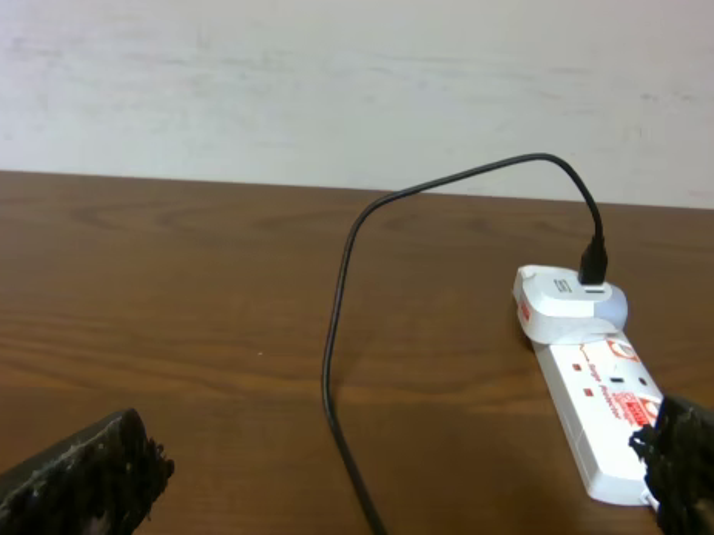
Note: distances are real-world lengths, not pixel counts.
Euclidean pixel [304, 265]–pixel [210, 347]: 0.124 m.
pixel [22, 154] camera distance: 0.627 m.
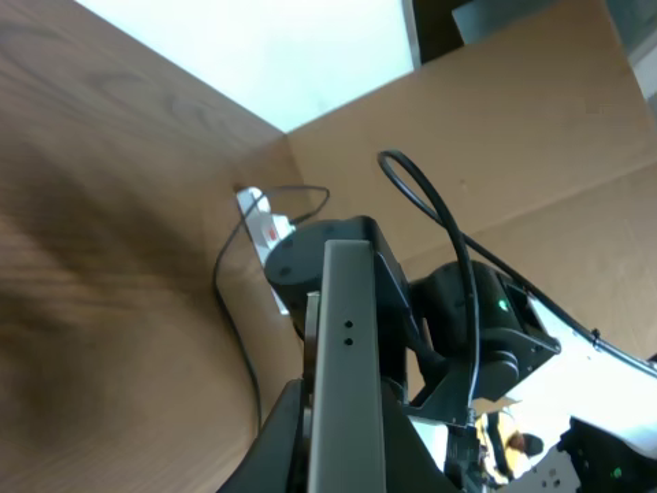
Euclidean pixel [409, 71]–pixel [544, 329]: 0.904 m.
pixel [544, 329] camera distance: 0.290 m.
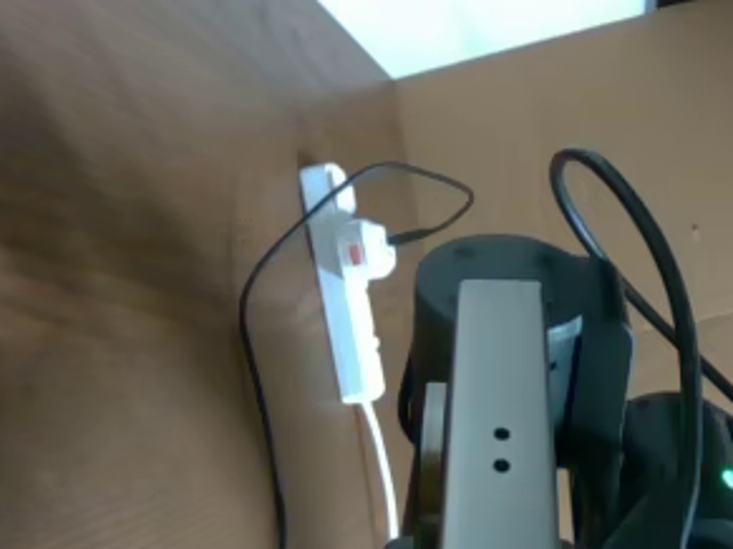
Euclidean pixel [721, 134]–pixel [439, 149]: 0.382 m.
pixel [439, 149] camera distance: 1.147 m.
